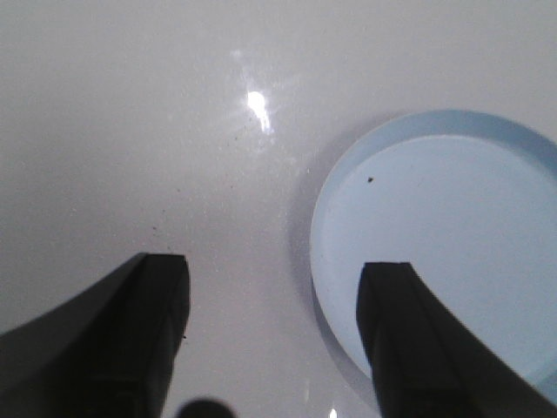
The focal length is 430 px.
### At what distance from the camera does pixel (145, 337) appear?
3.2 inches

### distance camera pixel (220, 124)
12.1 inches

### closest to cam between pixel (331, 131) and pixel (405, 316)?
pixel (405, 316)

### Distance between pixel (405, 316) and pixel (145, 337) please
2.0 inches

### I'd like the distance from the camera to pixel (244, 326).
10.4 inches

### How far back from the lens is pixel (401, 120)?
11.9 inches

